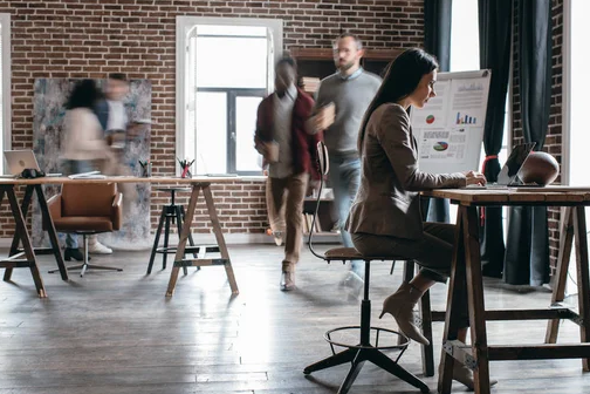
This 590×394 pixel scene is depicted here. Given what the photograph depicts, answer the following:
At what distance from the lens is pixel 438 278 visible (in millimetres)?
2650

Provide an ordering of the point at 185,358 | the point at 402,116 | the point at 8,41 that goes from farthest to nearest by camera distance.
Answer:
1. the point at 8,41
2. the point at 185,358
3. the point at 402,116

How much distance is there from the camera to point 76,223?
18.4ft

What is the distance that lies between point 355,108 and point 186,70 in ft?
10.2

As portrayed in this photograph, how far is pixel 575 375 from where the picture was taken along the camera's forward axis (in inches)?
111

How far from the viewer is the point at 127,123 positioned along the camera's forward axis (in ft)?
23.2

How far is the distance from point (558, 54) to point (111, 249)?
14.9ft

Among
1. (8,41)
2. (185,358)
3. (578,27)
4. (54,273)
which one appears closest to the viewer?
(185,358)

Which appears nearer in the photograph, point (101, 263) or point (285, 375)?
point (285, 375)

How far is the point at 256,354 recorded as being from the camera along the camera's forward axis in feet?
10.4

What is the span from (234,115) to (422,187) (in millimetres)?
5251

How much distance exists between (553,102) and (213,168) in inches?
151

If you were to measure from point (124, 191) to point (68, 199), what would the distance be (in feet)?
2.46

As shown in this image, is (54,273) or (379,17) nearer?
(54,273)

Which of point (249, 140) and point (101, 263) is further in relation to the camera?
point (249, 140)

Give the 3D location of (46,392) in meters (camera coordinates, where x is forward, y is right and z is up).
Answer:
(2.65, -0.92, -0.72)

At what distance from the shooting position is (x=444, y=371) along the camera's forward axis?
8.59 feet

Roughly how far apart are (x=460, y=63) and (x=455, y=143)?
1.98 metres

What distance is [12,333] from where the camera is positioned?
3.57 m

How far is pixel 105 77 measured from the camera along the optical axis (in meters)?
7.31

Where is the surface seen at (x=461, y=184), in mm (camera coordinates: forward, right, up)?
(2576, 614, 45)

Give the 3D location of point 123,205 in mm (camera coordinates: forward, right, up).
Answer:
(7133, -1721, -88)

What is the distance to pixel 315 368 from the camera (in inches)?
111
